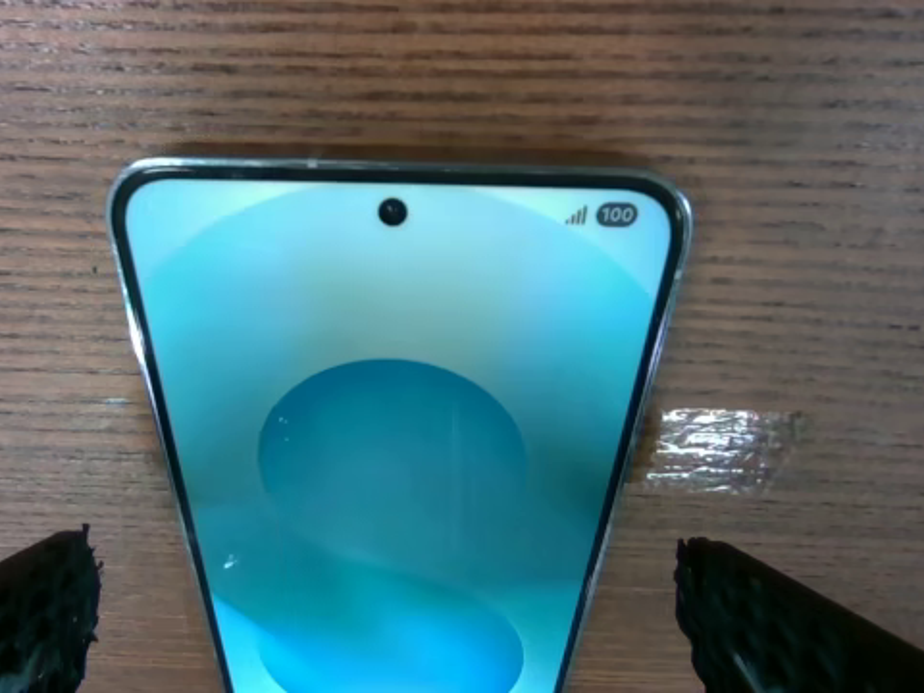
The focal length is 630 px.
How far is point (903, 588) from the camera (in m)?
0.122
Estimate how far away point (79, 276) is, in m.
0.091
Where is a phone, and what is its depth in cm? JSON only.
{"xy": [401, 316], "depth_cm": 8.3}
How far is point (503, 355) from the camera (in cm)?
8.6
